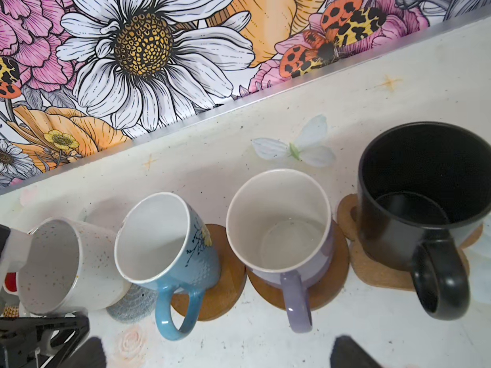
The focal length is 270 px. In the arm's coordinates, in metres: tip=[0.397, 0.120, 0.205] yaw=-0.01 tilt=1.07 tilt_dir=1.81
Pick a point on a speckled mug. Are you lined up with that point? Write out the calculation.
Speckled mug: at (81, 286)
Going straight down, the gripper lands at: (302, 365)
Offset right in the image ≈ -0.175 m
Offset up in the image ≈ 0.060 m
Image right, in the arm's axes = (cos(yaw), sin(yaw)) = (cos(-0.01), sin(-0.01)) = (1.000, -0.010)
Image up, in the arm's axes = (-sin(yaw), cos(yaw)) = (0.010, 1.000)
Move = offset right × image right + offset up × image up = -0.175 × (1.000, -0.010) + 0.060 × (0.010, 1.000) = (-0.174, 0.062) m
New position = tip + move = (0.397, 0.120) + (-0.174, 0.062) = (0.223, 0.182) m
Distance to move = √((-0.174)² + 0.062²) = 0.185 m
Lined up (within 0.02 m)? 0.185 ≥ 0.02, so no
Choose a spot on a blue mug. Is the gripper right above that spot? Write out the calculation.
Blue mug: at (171, 273)
Going straight down, the gripper lands at: (302, 365)
Offset right in the image ≈ -0.082 m
Offset up in the image ≈ 0.062 m
Image right, in the arm's axes = (cos(yaw), sin(yaw)) = (cos(-0.01), sin(-0.01)) = (1.000, -0.010)
Image up, in the arm's axes = (-sin(yaw), cos(yaw)) = (0.010, 1.000)
Move = offset right × image right + offset up × image up = -0.082 × (1.000, -0.010) + 0.062 × (0.010, 1.000) = (-0.081, 0.063) m
New position = tip + move = (0.397, 0.120) + (-0.081, 0.063) = (0.316, 0.183) m
Distance to move = √((-0.081)² + 0.063²) = 0.103 m
Lined up (within 0.02 m)? 0.103 ≥ 0.02, so no
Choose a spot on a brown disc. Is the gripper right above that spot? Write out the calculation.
Brown disc: at (221, 296)
Going straight down, the gripper lands at: (302, 365)
Offset right in the image ≈ -0.077 m
Offset up in the image ≈ 0.063 m
Image right, in the arm's axes = (cos(yaw), sin(yaw)) = (cos(-0.01), sin(-0.01)) = (1.000, -0.010)
Image up, in the arm's axes = (-sin(yaw), cos(yaw)) = (0.010, 1.000)
Move = offset right × image right + offset up × image up = -0.077 × (1.000, -0.010) + 0.063 × (0.010, 1.000) = (-0.076, 0.064) m
New position = tip + move = (0.397, 0.120) + (-0.076, 0.064) = (0.321, 0.184) m
Distance to move = √((-0.076)² + 0.064²) = 0.099 m
Lined up (within 0.02 m)? 0.099 ≥ 0.02, so no
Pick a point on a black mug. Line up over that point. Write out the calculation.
Black mug: at (430, 169)
Going straight down, the gripper lands at: (302, 365)
Offset right in the image ≈ 0.135 m
Offset up in the image ≈ 0.128 m
Image right, in the arm's axes = (cos(yaw), sin(yaw)) = (cos(-0.01), sin(-0.01)) = (1.000, -0.010)
Image up, in the arm's axes = (-sin(yaw), cos(yaw)) = (0.010, 1.000)
Move = offset right × image right + offset up × image up = 0.135 × (1.000, -0.010) + 0.128 × (0.010, 1.000) = (0.136, 0.127) m
New position = tip + move = (0.397, 0.120) + (0.136, 0.127) = (0.533, 0.247) m
Distance to move = √(0.136² + 0.127²) = 0.186 m
Lined up before moving (within 0.02 m)? 0.186 ≥ 0.02, so no
